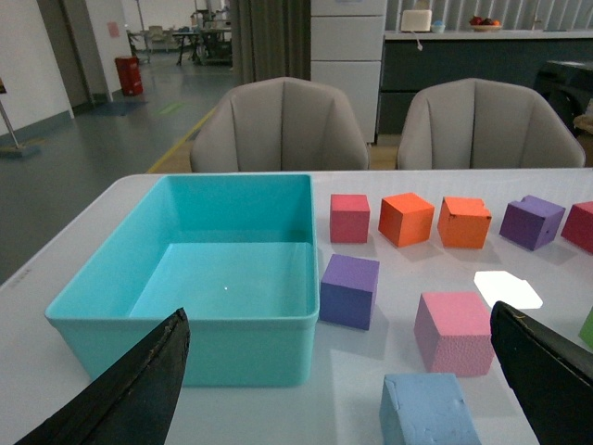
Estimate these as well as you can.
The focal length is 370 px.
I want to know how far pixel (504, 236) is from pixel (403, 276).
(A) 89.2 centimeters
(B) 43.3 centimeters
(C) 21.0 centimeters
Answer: C
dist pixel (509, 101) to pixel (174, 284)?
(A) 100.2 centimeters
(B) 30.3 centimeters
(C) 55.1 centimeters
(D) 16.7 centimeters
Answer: A
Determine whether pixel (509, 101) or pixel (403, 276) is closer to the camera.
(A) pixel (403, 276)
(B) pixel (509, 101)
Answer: A
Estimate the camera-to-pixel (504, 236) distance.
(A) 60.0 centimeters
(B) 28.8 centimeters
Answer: A
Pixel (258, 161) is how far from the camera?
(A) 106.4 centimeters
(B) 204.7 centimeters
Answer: A
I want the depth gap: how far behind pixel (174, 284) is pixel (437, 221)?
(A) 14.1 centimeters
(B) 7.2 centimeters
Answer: A
